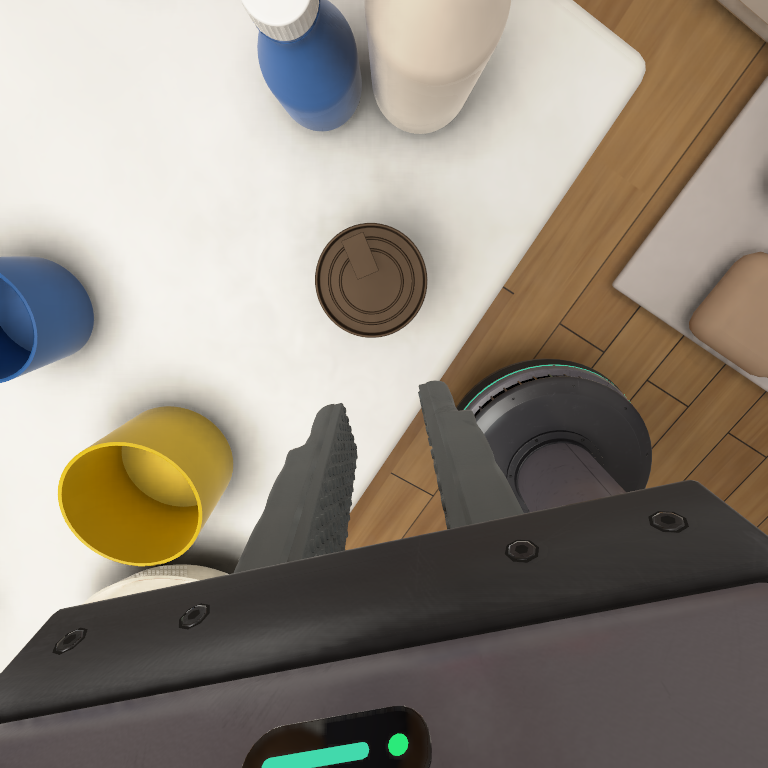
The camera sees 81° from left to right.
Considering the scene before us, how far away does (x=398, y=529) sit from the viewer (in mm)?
1283

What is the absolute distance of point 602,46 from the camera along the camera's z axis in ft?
1.031

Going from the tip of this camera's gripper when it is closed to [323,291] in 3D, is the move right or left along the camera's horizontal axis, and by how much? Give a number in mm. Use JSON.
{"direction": "left", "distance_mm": 38}

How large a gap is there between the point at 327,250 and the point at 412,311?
0.063 meters

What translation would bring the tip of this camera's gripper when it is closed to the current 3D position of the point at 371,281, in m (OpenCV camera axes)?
(-0.009, -0.077, 0.086)

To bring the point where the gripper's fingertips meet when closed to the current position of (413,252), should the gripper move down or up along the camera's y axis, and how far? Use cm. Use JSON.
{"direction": "up", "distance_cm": 9.3}

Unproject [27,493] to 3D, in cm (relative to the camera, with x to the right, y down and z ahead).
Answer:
(-34.2, 10.5, 42.9)

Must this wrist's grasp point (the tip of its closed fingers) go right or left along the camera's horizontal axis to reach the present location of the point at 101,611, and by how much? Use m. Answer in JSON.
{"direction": "left", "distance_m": 0.049}

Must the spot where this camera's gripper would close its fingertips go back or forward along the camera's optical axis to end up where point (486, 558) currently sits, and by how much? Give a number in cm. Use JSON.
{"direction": "back", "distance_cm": 12.0}

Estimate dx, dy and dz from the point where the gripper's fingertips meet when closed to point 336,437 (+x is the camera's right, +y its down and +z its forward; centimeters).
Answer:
(-1.8, 0.4, -3.0)

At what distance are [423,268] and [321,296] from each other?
0.064 meters

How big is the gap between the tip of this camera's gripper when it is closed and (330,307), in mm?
115

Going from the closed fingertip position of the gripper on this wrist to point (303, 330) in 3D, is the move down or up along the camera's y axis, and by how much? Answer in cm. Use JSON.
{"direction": "up", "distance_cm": 6.0}

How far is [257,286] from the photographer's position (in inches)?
14.45

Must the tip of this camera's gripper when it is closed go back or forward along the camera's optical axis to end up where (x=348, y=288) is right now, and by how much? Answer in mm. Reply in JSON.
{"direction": "forward", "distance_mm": 87}

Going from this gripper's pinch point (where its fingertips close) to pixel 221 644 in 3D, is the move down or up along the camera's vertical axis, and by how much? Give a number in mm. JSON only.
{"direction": "down", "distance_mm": 21}

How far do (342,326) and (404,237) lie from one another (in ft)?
0.211

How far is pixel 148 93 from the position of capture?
0.325m

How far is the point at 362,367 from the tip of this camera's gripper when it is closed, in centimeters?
20.5

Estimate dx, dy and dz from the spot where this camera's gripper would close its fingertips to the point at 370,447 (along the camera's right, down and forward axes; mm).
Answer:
(-14, 44, 226)
